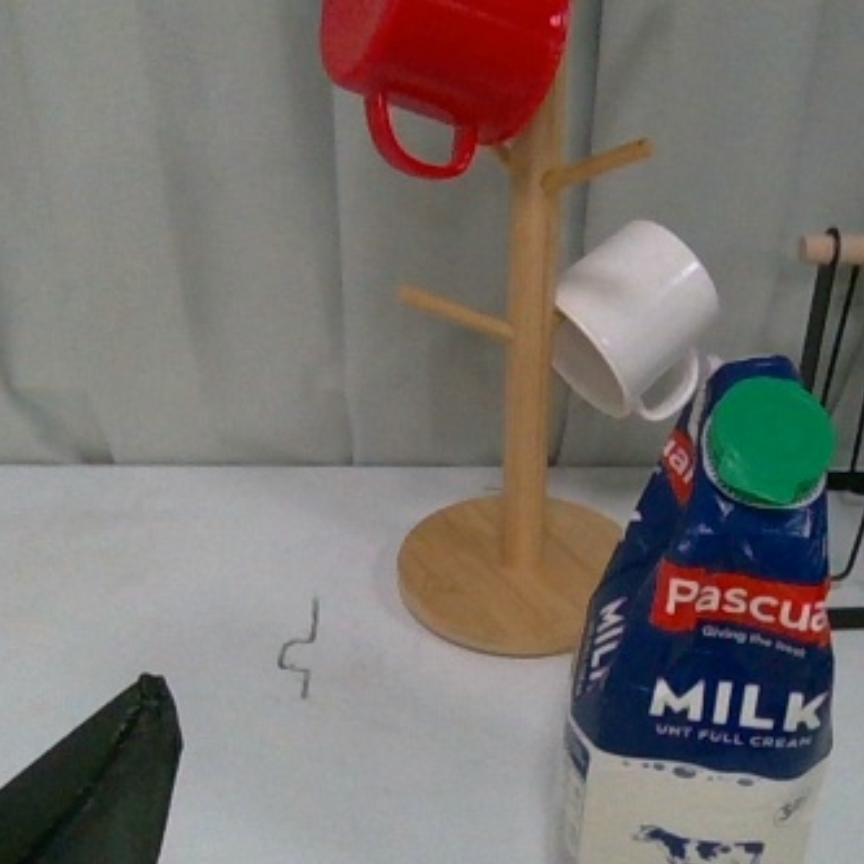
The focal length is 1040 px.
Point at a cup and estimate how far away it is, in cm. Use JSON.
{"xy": [444, 16], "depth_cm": 34.9}
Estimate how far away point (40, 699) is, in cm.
46.0
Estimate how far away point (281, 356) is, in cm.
57.2
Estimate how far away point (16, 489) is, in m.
0.603
